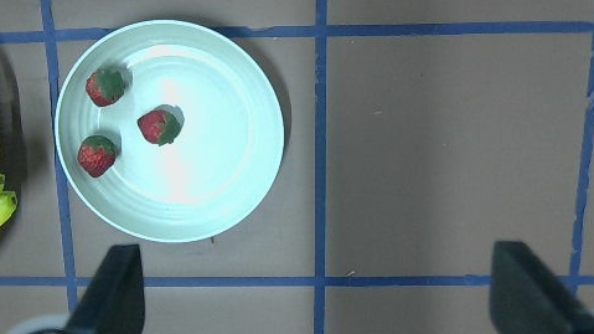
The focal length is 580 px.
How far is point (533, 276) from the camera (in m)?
0.122
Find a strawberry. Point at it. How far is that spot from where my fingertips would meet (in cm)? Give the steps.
Where the fingertips would meet: pixel (315, 253), depth ~ 15.9 cm
Strawberry: pixel (97, 152), depth ~ 49.1 cm
Forward = object depth - fingertip depth = 49.1 - 15.9 = 33.2 cm
Right of the fingertips ~ -16.1 cm
Down from the fingertips ~ -0.5 cm
Straight-line distance = sqrt(forward**2 + right**2 + down**2) = sqrt(33.2**2 + (-16.1)**2 + (-0.5)**2) = 36.9 cm
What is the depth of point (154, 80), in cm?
50.5
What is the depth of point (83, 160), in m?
0.494
